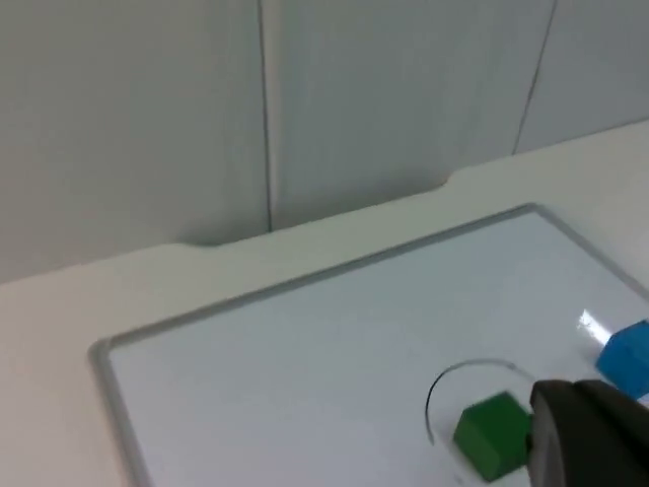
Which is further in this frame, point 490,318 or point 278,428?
point 490,318

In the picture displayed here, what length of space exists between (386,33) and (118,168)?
1.068 feet

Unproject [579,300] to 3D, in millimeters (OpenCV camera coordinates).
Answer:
(279, 51, 697)

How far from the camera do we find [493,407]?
52.0cm

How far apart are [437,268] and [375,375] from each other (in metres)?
0.179

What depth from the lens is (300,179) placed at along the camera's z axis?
77.5cm

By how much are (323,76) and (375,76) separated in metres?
0.069

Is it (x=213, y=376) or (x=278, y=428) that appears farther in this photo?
(x=213, y=376)

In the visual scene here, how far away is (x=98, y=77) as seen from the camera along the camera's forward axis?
0.573 m

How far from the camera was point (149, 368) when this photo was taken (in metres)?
0.587

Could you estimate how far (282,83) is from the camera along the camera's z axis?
67.2 cm

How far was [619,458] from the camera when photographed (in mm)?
88

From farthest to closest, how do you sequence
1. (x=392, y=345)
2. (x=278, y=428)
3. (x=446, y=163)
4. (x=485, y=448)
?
(x=446, y=163)
(x=392, y=345)
(x=278, y=428)
(x=485, y=448)

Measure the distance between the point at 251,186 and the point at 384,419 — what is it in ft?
1.079

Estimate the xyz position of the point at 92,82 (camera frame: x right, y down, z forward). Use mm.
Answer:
(-215, -157, 574)

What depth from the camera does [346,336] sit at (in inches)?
24.89

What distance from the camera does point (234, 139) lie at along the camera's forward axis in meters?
0.691
